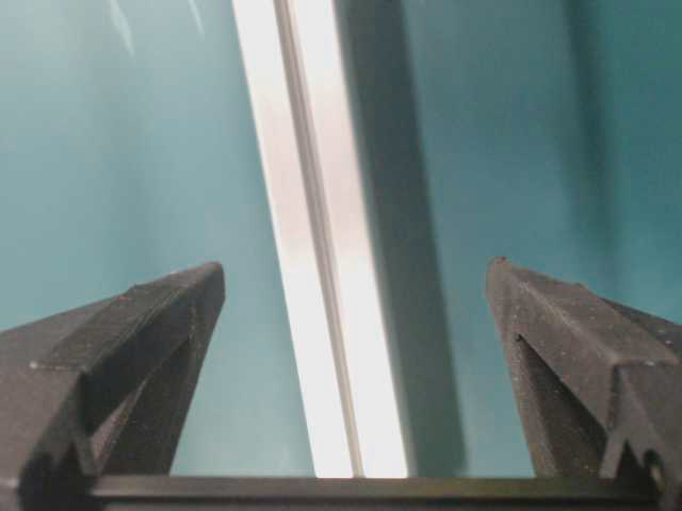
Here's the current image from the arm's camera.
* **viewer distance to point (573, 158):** 26 cm
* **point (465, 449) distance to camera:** 28 cm
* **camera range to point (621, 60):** 25 cm
